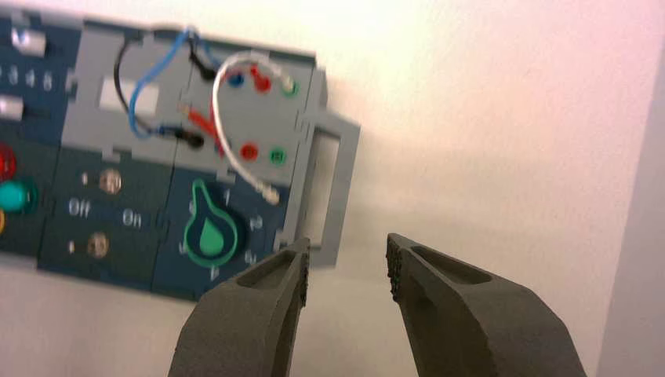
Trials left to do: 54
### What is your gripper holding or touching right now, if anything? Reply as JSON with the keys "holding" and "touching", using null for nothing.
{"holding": null, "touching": null}

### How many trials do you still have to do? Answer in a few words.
54 trials

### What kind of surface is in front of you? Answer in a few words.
A plain, pale surface

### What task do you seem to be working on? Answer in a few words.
Manipulating controls or cables on a board

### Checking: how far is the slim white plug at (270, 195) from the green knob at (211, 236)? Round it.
roughly 5 cm

